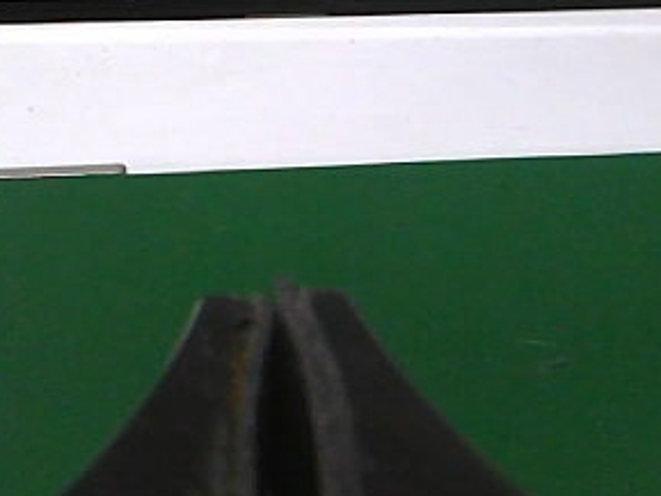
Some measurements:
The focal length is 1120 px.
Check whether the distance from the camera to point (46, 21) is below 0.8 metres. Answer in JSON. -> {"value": true}
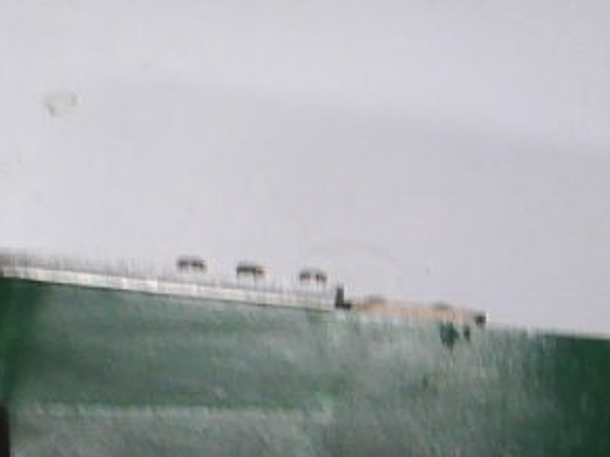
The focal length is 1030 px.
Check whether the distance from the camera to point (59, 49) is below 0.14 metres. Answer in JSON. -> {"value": false}
